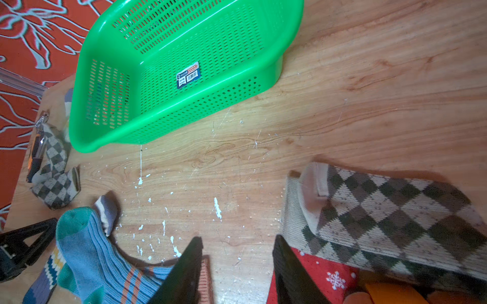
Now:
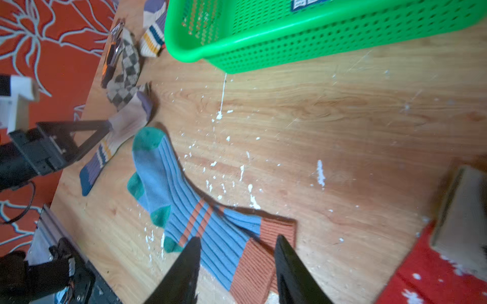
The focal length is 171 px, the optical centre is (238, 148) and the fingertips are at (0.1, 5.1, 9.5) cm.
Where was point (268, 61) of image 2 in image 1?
[168, 129]
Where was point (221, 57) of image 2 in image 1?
[128, 136]
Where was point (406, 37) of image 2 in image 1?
[245, 98]
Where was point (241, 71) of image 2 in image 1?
[151, 139]
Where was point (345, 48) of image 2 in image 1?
[213, 110]
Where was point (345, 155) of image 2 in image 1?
[229, 188]
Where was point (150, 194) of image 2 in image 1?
[81, 281]
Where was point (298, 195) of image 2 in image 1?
[206, 232]
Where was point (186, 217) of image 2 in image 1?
[119, 292]
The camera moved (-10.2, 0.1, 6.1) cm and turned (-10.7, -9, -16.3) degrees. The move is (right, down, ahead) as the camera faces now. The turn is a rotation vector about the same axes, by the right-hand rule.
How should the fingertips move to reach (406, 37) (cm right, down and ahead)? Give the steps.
Match in image 1: (245, 98)
Lens distortion: small
Corrected for the turn = (245, 98) rotated by (10.7, 9, 16.3) degrees = (294, 68)
Shift in x = 294 - 406 = -112 px
Pixels from centre = 294 - 238 = 56 px
Depth = (focal length * move right - pixels from centre * move ahead) / shift = (171 * (-10.2) - 56 * 6.1) / (-112) = (-1744.2 - 341.6) / (-112) = -2085.8 / (-112) = 18.6 cm
Right of the camera ≈ 18.4 cm
Down from the camera ≈ -11.3 cm
Offset = (right, down, depth) - fingertips = (18.4, -11.3, 18.6) - (0.1, 5.1, 9.5) = (18.3, -16.4, 9.1) cm
If I closed now, would that point be between the fingertips? no
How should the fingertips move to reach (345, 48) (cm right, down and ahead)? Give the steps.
Match in image 1: (213, 110)
Lens distortion: small
Corrected for the turn = (213, 110) rotated by (10.7, 9, 16.3) degrees = (256, 73)
Shift in x = 256 - 345 = -89 px
Pixels from centre = 256 - 238 = 18 px
Depth = (focal length * move right - pixels from centre * move ahead) / shift = (171 * (-10.2) - 18 * 6.1) / (-89) = (-1744.2 - 109.8) / (-89) = -1854 / (-89) = 20.8 cm
Right of the camera ≈ 13.0 cm
Down from the camera ≈ -11.4 cm
Offset = (right, down, depth) - fingertips = (13.0, -11.4, 20.8) - (0.1, 5.1, 9.5) = (12.9, -16.5, 11.3) cm
If I closed now, would that point be between the fingertips? no
